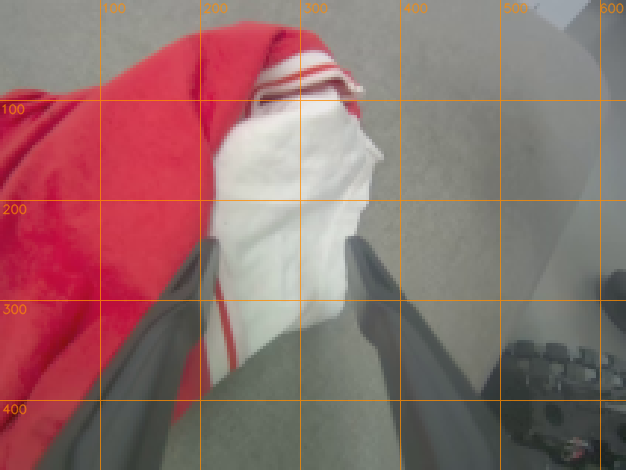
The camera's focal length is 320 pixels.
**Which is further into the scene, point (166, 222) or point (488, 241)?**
point (488, 241)

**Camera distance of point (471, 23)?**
roughly 31.0 centimetres

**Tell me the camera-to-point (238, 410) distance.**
roughly 14.6 centimetres

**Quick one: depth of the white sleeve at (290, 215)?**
roughly 16.1 centimetres

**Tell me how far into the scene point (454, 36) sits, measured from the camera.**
roughly 29.3 centimetres

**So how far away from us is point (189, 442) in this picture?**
roughly 13.7 centimetres

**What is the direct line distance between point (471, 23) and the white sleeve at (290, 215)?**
roughly 30.0 centimetres

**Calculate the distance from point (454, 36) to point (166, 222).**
roughly 31.2 centimetres

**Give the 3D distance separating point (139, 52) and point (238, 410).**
roughly 22.9 centimetres

